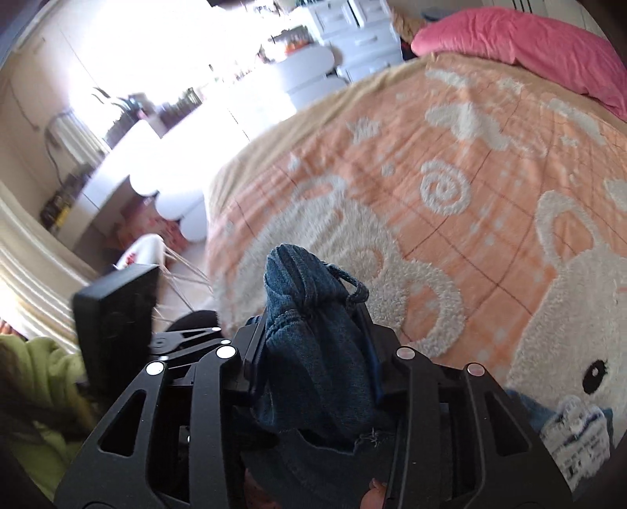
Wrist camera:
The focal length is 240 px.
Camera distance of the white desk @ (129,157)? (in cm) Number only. 78.6
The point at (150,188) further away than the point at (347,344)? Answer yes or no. Yes
